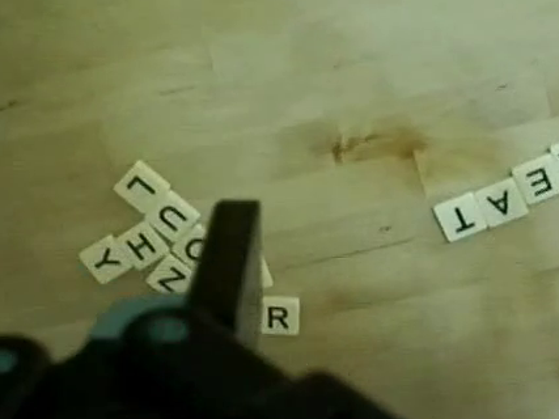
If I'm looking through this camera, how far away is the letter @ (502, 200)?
413 millimetres
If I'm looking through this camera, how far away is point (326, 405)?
95 millimetres
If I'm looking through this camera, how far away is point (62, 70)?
418 millimetres
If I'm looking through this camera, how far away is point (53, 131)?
429 millimetres
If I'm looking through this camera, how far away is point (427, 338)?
447 millimetres
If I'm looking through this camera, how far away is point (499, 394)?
455 millimetres
